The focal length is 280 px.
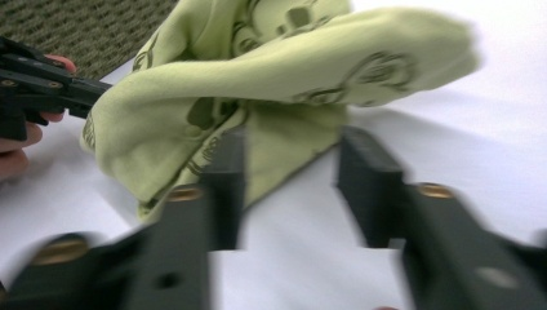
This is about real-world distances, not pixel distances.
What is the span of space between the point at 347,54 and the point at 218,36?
8.4cm

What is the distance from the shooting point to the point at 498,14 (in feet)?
0.838

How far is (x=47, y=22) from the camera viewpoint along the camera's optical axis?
0.295m

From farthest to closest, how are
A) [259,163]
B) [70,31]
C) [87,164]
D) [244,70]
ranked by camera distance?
[70,31] → [87,164] → [259,163] → [244,70]

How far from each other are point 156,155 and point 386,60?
0.141m

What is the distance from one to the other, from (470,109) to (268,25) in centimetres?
14.3

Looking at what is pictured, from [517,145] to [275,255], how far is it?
0.152 metres

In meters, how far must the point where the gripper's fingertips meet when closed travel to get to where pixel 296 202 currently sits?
0.058

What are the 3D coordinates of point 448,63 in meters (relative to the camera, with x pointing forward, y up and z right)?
(0.138, 0.045, 0.087)

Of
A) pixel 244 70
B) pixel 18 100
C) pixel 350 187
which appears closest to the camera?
pixel 350 187

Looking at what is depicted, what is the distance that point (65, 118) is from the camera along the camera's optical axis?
1.018 ft

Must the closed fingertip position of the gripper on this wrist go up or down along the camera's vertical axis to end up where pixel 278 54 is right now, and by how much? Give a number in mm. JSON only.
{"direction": "up", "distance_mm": 51}

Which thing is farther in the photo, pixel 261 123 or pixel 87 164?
pixel 87 164

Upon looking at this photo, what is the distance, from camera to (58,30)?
304mm

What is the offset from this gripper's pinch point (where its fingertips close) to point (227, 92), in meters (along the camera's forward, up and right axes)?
(0.020, 0.036, -0.030)

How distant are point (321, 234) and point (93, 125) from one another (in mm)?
157

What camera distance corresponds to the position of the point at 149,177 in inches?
6.99

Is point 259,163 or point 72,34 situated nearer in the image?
point 259,163

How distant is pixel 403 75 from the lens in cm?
14.7

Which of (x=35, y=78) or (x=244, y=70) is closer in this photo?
(x=244, y=70)

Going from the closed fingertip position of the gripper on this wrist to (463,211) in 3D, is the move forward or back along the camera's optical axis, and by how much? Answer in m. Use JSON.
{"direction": "back", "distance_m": 0.046}

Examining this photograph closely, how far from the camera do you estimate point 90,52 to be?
33.4cm

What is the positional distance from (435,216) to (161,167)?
0.505 feet

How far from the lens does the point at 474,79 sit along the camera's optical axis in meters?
0.203

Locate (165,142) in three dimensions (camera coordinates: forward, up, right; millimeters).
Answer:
(173, 7, -66)

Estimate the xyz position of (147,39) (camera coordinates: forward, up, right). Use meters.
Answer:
(0.380, 0.157, -0.171)

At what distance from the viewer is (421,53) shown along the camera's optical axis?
0.124 m
